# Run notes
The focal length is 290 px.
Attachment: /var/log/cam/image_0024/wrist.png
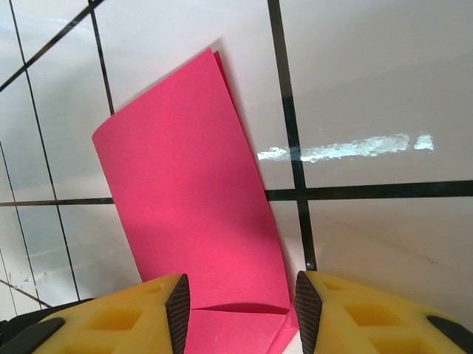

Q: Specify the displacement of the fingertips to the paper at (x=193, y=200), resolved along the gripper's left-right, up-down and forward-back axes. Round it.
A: To land the fingertips on the paper at (x=193, y=200), translate the gripper 2 cm left, 1 cm up and 4 cm forward.
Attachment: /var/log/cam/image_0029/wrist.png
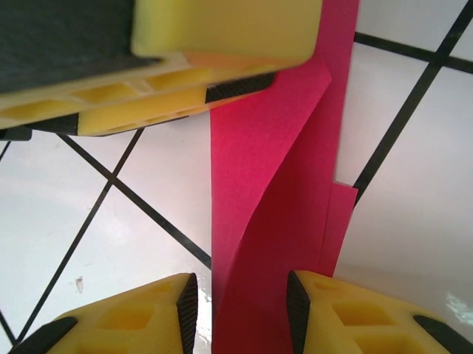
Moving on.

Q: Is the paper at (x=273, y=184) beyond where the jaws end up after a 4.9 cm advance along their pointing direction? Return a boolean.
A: false
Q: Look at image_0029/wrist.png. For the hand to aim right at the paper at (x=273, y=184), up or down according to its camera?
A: To point straight at the paper at (x=273, y=184), the robot's hand shifts in its camera picture up.
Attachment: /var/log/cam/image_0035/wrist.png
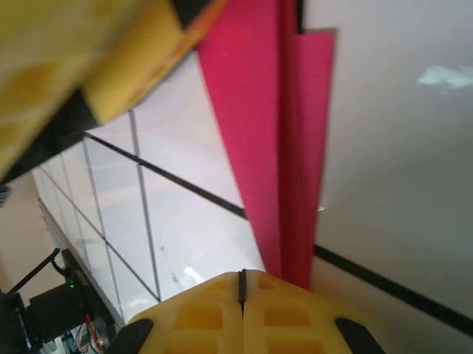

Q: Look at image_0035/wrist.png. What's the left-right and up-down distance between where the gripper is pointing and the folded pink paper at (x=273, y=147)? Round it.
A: Lining the jaws up with the folded pink paper at (x=273, y=147) requires a translation of 1 cm right and 4 cm up.
